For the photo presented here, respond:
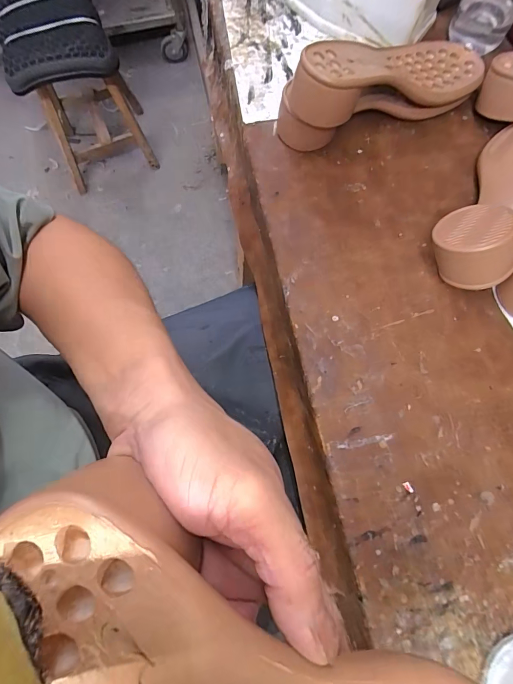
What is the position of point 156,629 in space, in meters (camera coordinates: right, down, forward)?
(-0.033, 0.091, 0.130)

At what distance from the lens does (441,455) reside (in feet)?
1.133

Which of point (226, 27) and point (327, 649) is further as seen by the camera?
point (226, 27)

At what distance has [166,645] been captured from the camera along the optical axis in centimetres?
13.1

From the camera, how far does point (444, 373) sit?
1.184ft

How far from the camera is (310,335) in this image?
0.368 metres

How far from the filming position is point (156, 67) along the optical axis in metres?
1.330

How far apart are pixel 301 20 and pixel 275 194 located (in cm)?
27.8

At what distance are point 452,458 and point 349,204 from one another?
0.272 m

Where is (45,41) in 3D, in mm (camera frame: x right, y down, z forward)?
(-493, -706, 782)

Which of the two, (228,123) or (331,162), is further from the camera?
(228,123)

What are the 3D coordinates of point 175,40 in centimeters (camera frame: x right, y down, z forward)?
(-30.0, -112.4, 124.9)

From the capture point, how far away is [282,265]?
38.7cm

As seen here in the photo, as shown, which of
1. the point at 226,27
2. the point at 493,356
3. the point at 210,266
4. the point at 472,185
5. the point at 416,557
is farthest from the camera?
the point at 210,266

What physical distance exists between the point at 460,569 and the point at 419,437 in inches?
3.98

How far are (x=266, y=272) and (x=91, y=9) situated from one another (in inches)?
35.90

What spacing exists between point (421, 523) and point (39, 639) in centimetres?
29.6

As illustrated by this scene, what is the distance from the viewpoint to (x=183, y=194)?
3.909 ft

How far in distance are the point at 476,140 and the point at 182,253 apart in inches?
34.02

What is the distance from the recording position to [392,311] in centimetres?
37.4

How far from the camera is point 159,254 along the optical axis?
1132mm

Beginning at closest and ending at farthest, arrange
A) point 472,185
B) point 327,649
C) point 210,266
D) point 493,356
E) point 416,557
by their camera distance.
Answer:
1. point 327,649
2. point 416,557
3. point 493,356
4. point 472,185
5. point 210,266

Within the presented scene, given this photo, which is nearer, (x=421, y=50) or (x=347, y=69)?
(x=347, y=69)
